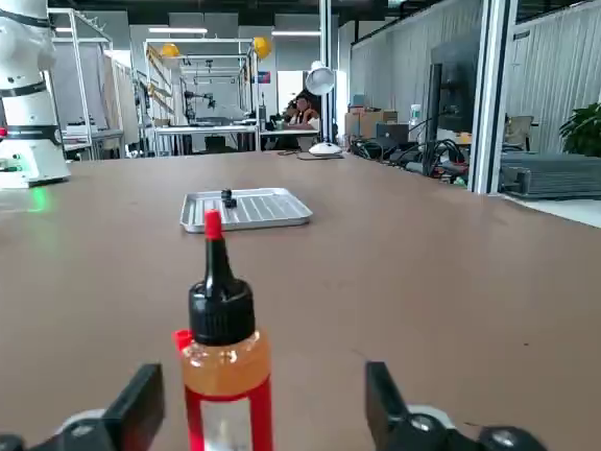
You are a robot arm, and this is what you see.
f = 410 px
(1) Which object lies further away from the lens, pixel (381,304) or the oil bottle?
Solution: pixel (381,304)
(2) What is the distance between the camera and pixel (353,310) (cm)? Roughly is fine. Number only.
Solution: 34
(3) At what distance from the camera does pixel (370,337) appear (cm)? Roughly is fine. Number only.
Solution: 30
